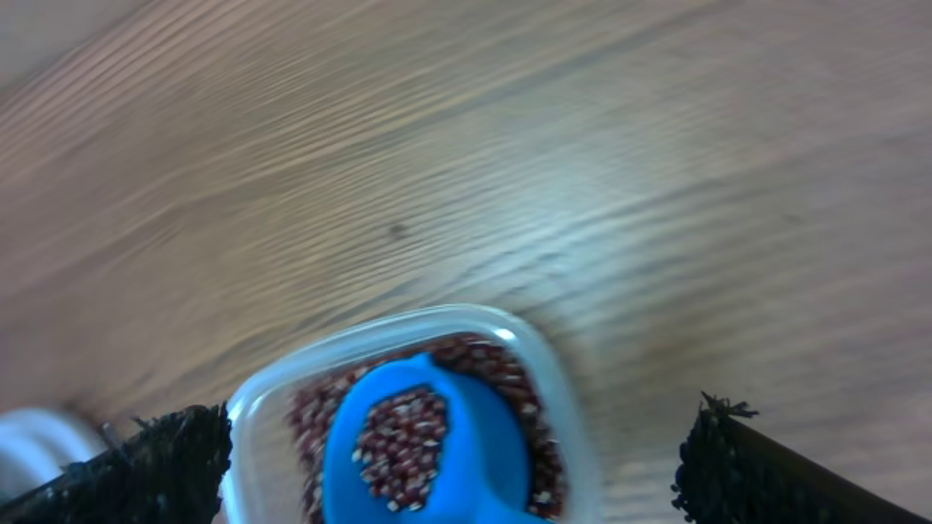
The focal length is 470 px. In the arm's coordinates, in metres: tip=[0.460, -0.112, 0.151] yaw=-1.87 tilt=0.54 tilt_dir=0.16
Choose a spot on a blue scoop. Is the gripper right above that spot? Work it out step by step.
Blue scoop: pixel (481, 488)
Spot straight below the gripper: (521, 365)
Offset right in the image ≈ -0.012 m
Offset up in the image ≈ -0.041 m
Image right, in the arm's axes = (cos(yaw), sin(yaw)) = (cos(-1.87), sin(-1.87)) = (-0.295, -0.956)
Image up, in the arm's axes = (-sin(yaw), cos(yaw)) = (0.956, -0.295)
Move = offset right * image right + offset up * image up = -0.012 * (-0.295, -0.956) + (-0.041) * (0.956, -0.295) = (-0.036, 0.024) m
New position = tip + move = (0.460, -0.112) + (-0.036, 0.024) = (0.424, -0.088) m
Length of the move = sqrt((-0.036)^2 + 0.024^2) = 0.043 m
Lined up (within 0.02 m)? 0.043 >= 0.02, so no
